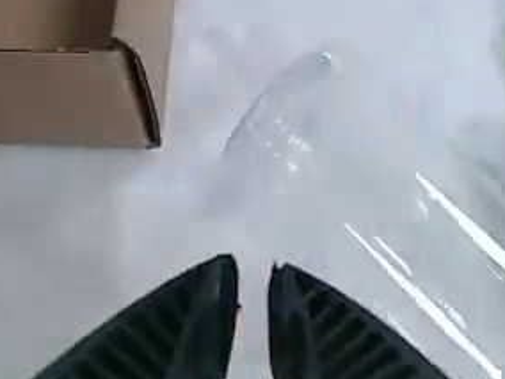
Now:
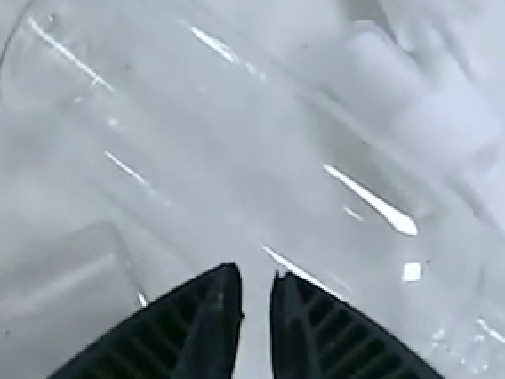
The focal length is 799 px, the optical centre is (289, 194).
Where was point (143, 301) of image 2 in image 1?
hidden
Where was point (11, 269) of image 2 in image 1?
hidden
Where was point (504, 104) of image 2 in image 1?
out of view
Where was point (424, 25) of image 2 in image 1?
out of view
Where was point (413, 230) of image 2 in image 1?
out of view
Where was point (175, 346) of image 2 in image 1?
on the gripper
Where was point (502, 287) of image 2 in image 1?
out of view
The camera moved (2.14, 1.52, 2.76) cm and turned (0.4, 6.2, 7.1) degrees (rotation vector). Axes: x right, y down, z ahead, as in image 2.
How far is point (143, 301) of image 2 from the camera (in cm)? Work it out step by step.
Same point in image 1: hidden, so can't triangulate
Depth ≈ 16.7 cm
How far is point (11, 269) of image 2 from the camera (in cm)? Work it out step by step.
Same point in image 1: hidden, so can't triangulate
Depth ≈ 16.7 cm
